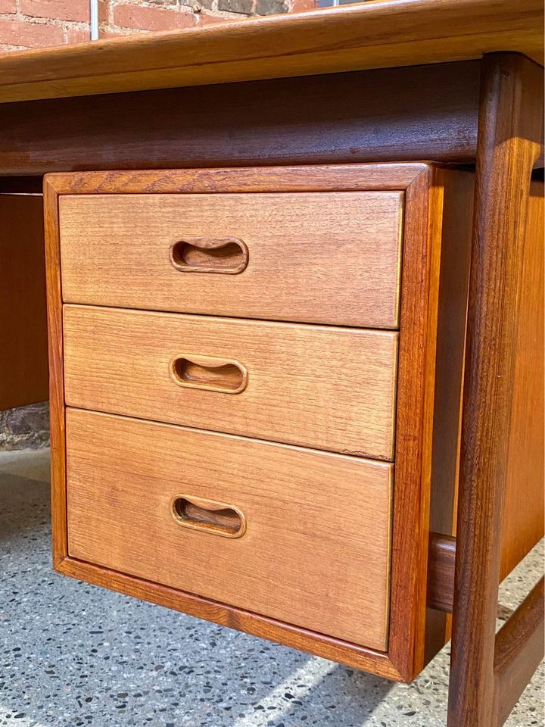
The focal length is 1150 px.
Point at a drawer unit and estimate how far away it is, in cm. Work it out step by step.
Pixel: (260, 394)
Opposite edges: (215, 171), (317, 652)
Size in pixels = √((317 - 215)² + (652 - 171)²) = 492 px
Actual size ≈ 53.0 cm
Distance from the camera = focal length × actual size / size in pixels = 1150 × 53.0 / 492 = 123.9 cm
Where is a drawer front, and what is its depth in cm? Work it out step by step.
Pixel: (238, 255)
Opposite edges: (62, 246), (398, 261)
Size in pixels = √((398 - 62)² + (261 - 246)²) = 336 px
Actual size ≈ 36.1 cm
Distance from the camera = focal length × actual size / size in pixels = 1150 × 36.1 / 336 = 123.6 cm
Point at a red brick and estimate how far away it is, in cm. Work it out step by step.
Pixel: (151, 18)
Opposite edges: (113, 15), (194, 21)
Size in pixels = √((194 - 113)² + (21 - 15)²) = 81 px
Actual size ≈ 17.1 cm
Distance from the camera = focal length × actual size / size in pixels = 1150 × 17.1 / 81 = 242.8 cm
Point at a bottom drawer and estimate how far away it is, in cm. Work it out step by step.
Pixel: (234, 520)
Opposite edges: (68, 468), (388, 570)
Size in pixels = √((388 - 68)² + (570 - 468)²) = 336 px
Actual size ≈ 37.2 cm
Distance from the camera = focal length × actual size / size in pixels = 1150 × 37.2 / 336 = 127.3 cm
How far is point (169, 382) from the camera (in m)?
1.31
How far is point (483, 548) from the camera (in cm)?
116.9
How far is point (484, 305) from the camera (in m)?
1.14
